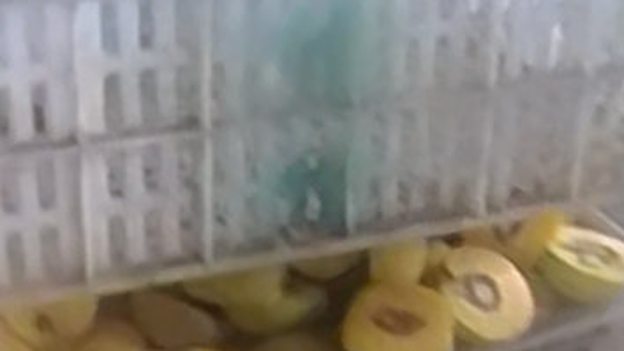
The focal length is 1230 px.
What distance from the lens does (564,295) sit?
2.599 feet

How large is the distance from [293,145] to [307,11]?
6.8 centimetres

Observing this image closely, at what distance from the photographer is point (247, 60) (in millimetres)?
602

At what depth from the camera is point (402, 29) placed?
24.74 inches

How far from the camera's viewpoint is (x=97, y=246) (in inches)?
23.76

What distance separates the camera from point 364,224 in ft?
2.148

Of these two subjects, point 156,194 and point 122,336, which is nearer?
point 156,194

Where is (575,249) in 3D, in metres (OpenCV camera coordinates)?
(0.165, 0.046, 0.776)

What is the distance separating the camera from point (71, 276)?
601 millimetres

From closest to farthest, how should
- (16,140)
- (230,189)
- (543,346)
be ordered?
(16,140) < (230,189) < (543,346)

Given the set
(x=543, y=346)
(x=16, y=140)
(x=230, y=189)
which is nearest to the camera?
(x=16, y=140)

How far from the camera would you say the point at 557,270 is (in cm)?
78.6

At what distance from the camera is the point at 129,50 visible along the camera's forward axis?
0.575 meters

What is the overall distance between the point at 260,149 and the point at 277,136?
12 millimetres

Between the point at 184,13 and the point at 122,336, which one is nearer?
the point at 184,13

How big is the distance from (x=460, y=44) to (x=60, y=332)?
267 mm

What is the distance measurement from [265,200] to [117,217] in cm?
7.7

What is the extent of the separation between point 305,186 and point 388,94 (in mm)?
69

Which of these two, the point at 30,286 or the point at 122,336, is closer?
the point at 30,286

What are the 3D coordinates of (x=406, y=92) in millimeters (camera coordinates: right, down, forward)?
(49, -43, 650)

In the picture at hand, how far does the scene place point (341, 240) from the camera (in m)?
0.655

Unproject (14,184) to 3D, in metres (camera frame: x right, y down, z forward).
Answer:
(-0.139, 0.004, 0.573)

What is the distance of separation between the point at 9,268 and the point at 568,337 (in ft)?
1.177
